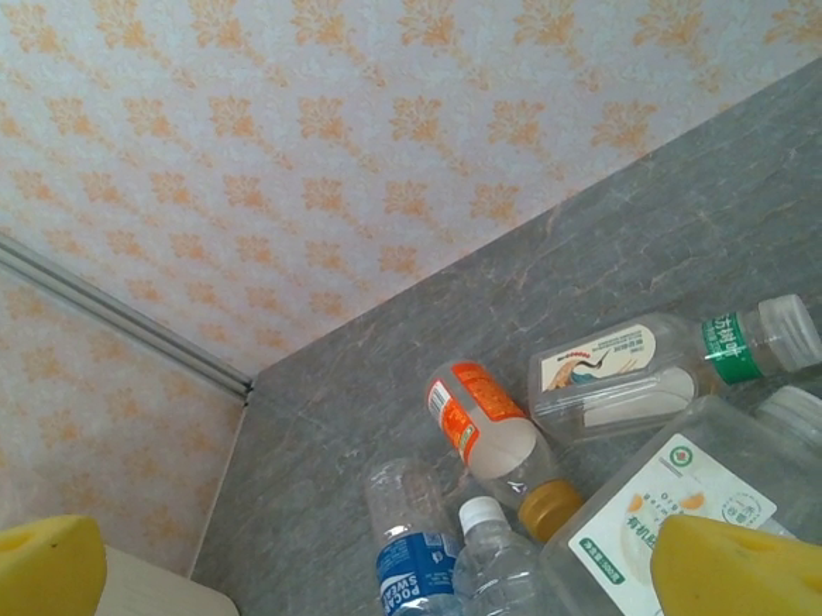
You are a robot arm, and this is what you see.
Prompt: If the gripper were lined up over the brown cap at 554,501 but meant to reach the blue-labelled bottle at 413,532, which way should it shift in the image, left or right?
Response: left

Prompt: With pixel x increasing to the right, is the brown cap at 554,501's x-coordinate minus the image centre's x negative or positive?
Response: positive

